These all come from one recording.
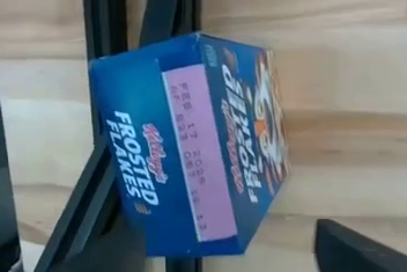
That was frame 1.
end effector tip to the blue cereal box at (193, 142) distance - 0.033 metres
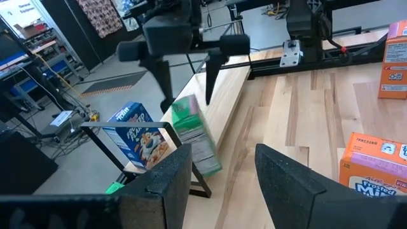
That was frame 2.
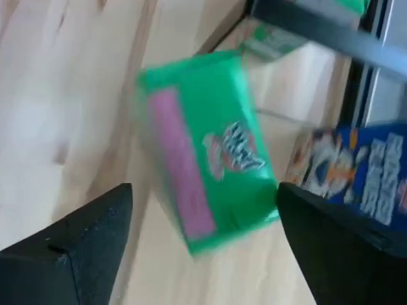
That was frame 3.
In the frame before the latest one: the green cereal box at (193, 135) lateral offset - Left 0.027 metres
